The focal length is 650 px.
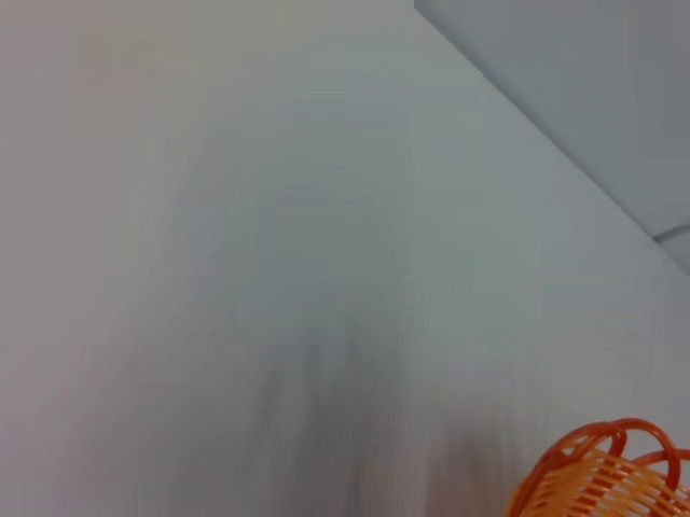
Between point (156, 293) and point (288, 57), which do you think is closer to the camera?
point (156, 293)

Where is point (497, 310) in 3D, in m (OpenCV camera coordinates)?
(0.077, 0.024, 0.317)

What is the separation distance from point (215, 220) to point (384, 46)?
0.179 meters

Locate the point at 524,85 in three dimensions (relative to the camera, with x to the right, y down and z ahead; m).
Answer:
(0.126, -0.119, 0.446)

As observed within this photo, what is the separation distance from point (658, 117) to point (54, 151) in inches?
16.07

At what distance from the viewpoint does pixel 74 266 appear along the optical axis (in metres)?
0.173

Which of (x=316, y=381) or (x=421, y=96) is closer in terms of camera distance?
(x=316, y=381)

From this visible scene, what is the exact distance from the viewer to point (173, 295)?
0.190 m

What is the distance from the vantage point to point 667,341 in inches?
18.22

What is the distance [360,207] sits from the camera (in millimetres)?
273

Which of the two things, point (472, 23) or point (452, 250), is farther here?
point (472, 23)

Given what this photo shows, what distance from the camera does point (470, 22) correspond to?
1.364 feet

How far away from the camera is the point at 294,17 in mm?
296

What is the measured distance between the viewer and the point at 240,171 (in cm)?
23.1

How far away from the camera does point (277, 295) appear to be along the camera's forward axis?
0.718 feet

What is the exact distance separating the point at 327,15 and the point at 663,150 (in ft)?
0.948

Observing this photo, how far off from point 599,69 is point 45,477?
1.327ft
